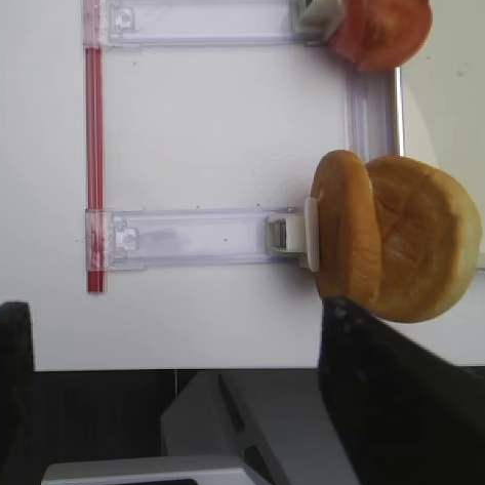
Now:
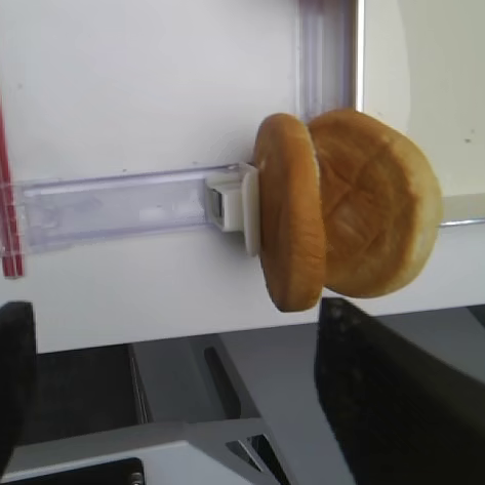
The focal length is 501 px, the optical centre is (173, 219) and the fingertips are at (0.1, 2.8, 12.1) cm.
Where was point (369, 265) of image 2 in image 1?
[419, 286]
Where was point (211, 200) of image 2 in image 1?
[273, 234]
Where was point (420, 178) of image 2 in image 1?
[458, 200]
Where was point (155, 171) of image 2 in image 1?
[224, 208]
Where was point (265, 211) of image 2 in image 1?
[323, 236]
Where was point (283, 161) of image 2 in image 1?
[341, 178]
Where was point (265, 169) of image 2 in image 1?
[323, 198]
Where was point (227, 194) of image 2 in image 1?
[289, 219]
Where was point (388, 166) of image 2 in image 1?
[430, 193]
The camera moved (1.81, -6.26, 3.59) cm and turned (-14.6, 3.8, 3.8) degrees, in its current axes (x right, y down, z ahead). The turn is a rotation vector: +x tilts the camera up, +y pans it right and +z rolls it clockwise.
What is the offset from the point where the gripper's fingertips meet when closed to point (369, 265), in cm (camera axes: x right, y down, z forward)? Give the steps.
Same point in image 1: (419, 286)
Lens distortion: small
With the camera's turn undone = (419, 286) rotated by (14.6, -3.8, -3.8) degrees = (379, 143)
Shift in y = 143 - 265 = -122 px
Pixels from centre = 143 - 219 = -76 px
Depth = (focal length · move down - pixels from centre · move ahead) / shift = (501 · (-6.26) - (-76) · 3.59) / (-122) = (-3136.26 - (-272.84)) / (-122) = -2863.42 / (-122) = 23.5 cm
Right of the camera = (x - centre x) · depth / focal length = (369 - 173) · 23.5 / 501 = 9.2 cm
Down from the camera = (y - centre y) · depth / focal length = (265 - 219) · 23.5 / 501 = 2.2 cm
From the fingertips = (right, down, depth) - fingertips = (9.2, 2.2, 23.5) - (0.1, 2.8, 12.1) = (9.1, -0.6, 11.4) cm
Would the fingertips close on that exact spot? no
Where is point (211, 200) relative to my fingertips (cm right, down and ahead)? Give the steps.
Same point in image 1: (273, 234)
Lens distortion: small
With the camera's turn undone = (273, 234) rotated by (14.6, -3.8, -3.8) degrees = (237, 99)
Shift in y = 99 - 200 = -101 px
Pixels from centre = 99 - 219 = -120 px
Depth = (focal length · move down - pixels from centre · move ahead) / shift = (501 · (-6.26) - (-120) · 3.59) / (-101) = (-3136.26 - (-430.8)) / (-101) = -2705.46 / (-101) = 26.8 cm
Right of the camera = (x - centre x) · depth / focal length = (211 - 173) · 26.8 / 501 = 2.0 cm
Down from the camera = (y - centre y) · depth / focal length = (200 - 219) · 26.8 / 501 = -1.0 cm
From the fingertips = (right, down, depth) - fingertips = (2.0, -1.0, 26.8) - (0.1, 2.8, 12.1) = (1.9, -3.8, 14.7) cm
Would the fingertips close on that exact spot? no
